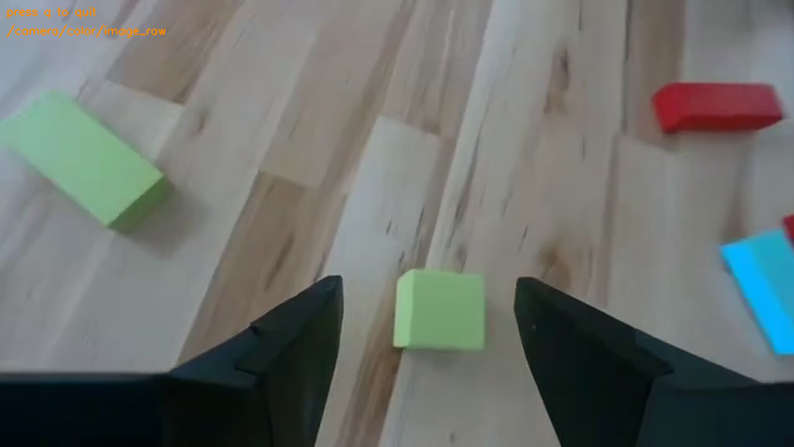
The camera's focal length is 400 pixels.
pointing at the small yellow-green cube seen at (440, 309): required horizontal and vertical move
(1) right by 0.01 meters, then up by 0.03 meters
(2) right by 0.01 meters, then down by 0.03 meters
2
